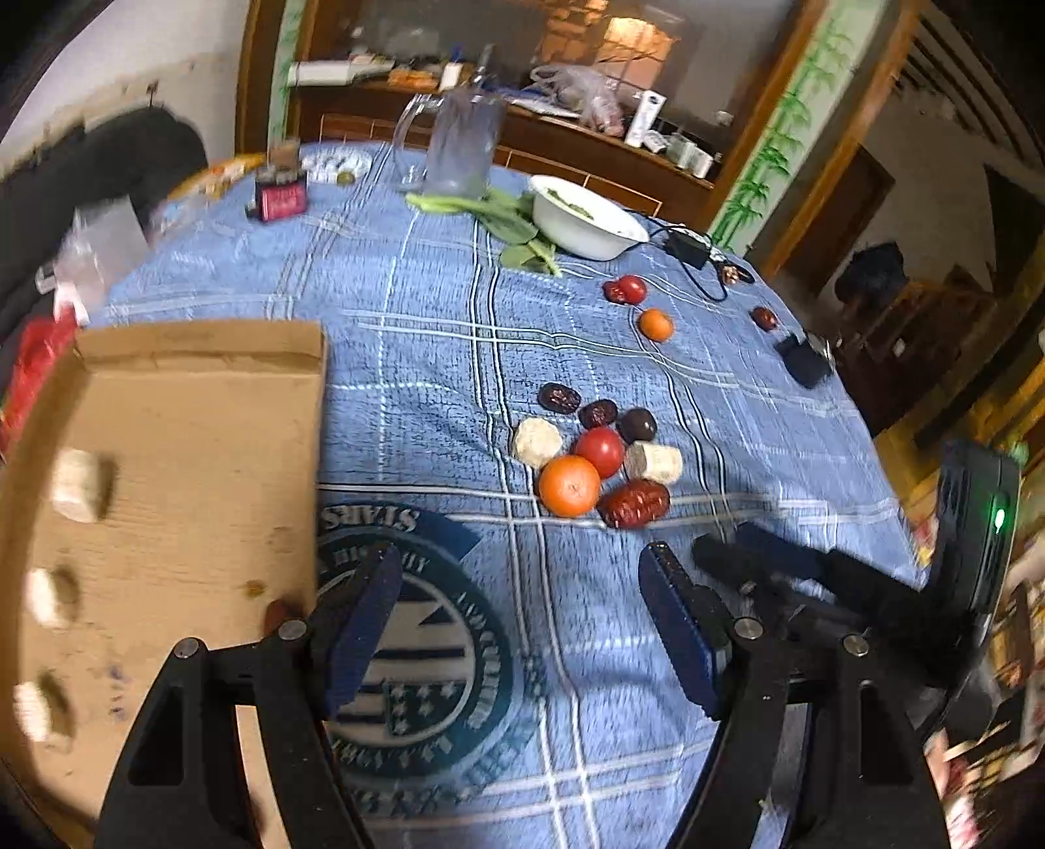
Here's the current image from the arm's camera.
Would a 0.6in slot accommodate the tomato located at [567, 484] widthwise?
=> no
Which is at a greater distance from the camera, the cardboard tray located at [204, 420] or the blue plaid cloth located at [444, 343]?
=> blue plaid cloth
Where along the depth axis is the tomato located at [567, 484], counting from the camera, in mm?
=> 210
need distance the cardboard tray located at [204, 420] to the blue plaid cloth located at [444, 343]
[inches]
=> 6.8
